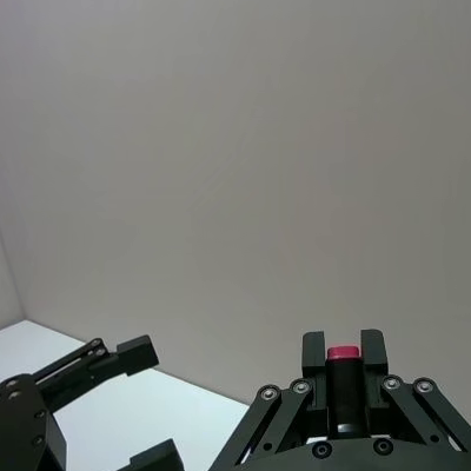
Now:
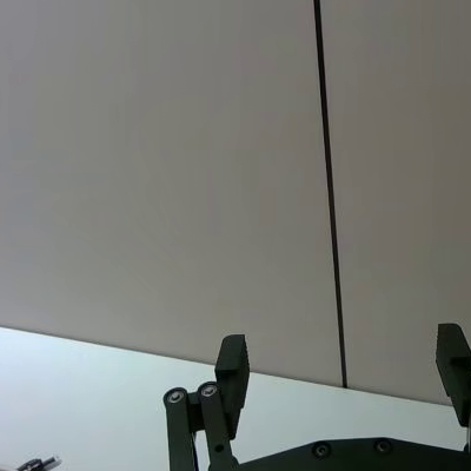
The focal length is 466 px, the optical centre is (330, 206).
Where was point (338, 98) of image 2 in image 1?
out of view
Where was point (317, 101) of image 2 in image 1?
out of view
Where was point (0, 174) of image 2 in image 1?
[297, 228]
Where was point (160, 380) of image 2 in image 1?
out of view
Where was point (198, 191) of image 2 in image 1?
out of view
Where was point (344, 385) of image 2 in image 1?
out of view
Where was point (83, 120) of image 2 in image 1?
[441, 155]
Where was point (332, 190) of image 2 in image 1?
out of view
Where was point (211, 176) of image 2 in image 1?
out of view
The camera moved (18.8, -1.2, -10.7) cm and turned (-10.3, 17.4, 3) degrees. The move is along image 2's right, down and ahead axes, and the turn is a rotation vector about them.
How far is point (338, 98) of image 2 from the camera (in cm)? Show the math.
In image 1: out of view, so can't triangulate
Depth by eye ≈ 31.7 cm
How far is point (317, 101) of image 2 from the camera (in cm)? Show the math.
In image 1: out of view, so can't triangulate
Depth by eye ≈ 32.3 cm
